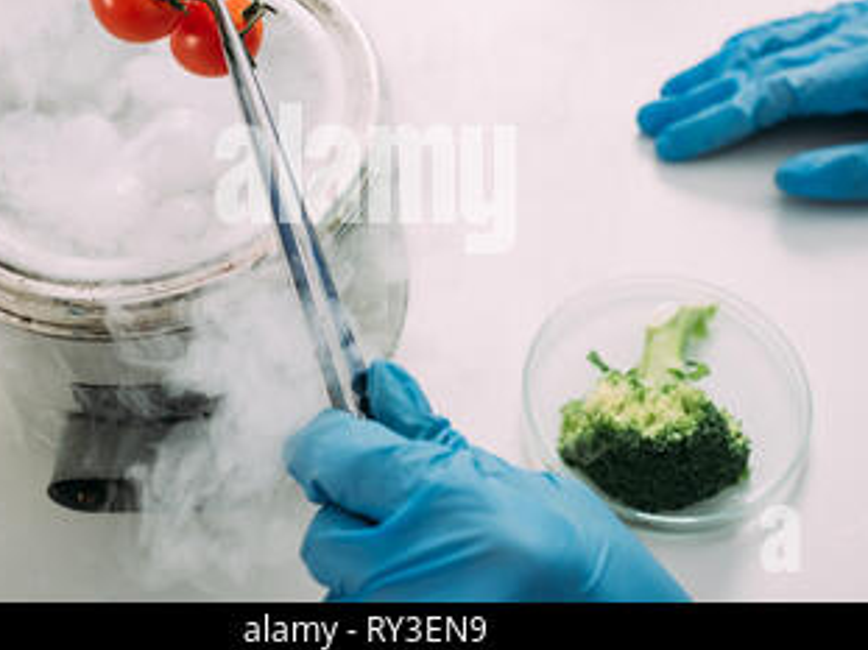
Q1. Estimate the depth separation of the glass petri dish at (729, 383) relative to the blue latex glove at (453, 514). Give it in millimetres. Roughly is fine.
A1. 91

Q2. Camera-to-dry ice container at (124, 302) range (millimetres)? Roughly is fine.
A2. 495

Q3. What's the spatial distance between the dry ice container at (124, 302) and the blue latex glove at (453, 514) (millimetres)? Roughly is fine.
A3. 120

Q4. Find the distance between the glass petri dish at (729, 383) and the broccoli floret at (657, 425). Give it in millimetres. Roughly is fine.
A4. 55

